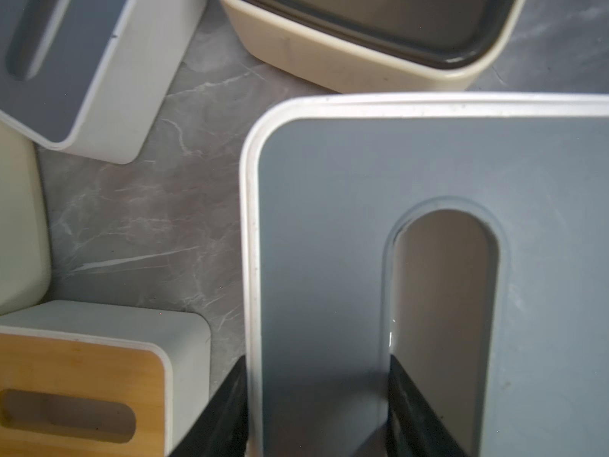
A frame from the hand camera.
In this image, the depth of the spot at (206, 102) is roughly 24.2 cm.
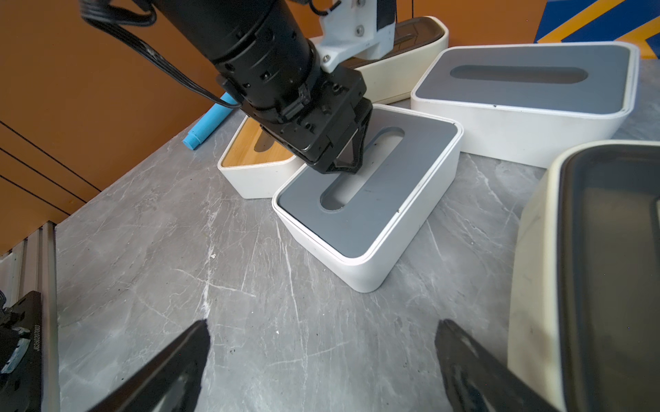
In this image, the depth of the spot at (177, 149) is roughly 52.8 cm.
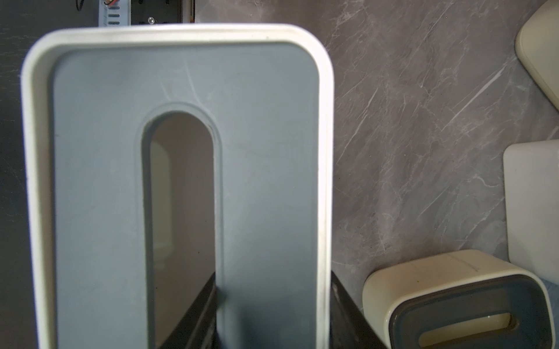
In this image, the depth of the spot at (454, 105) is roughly 30.2 cm.
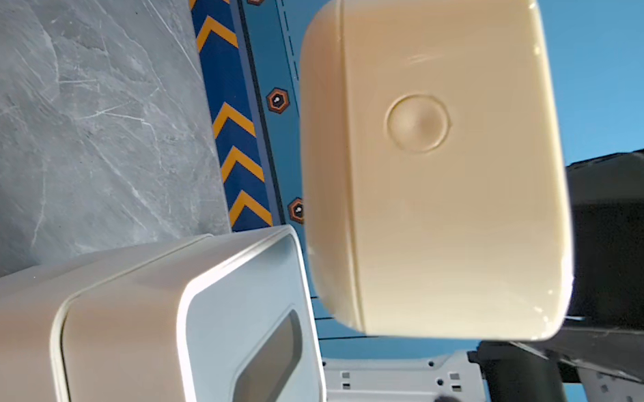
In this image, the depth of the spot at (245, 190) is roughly 88.5 cm.
